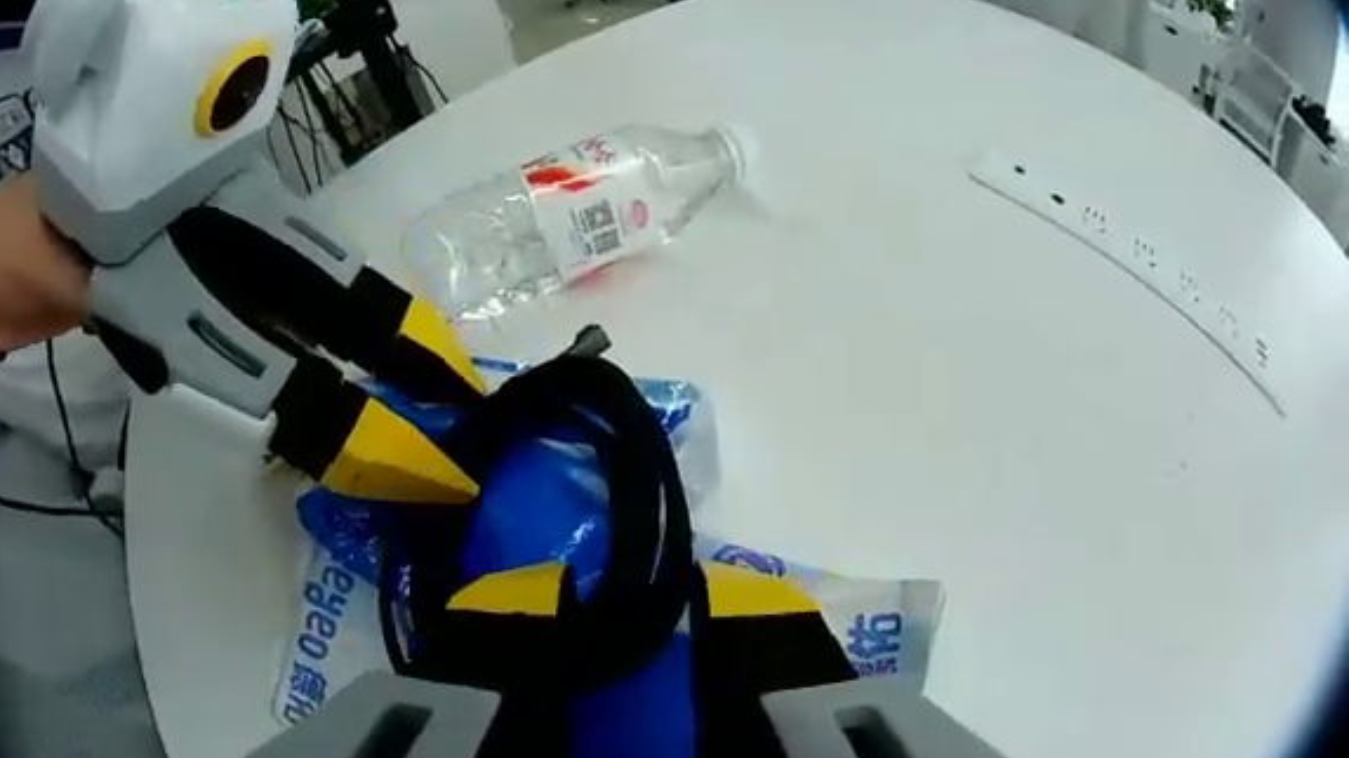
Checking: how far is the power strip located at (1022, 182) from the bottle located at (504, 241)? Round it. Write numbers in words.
Twelve inches.
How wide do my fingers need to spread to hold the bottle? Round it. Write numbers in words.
Two inches.
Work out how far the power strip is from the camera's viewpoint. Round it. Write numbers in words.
Nine inches.
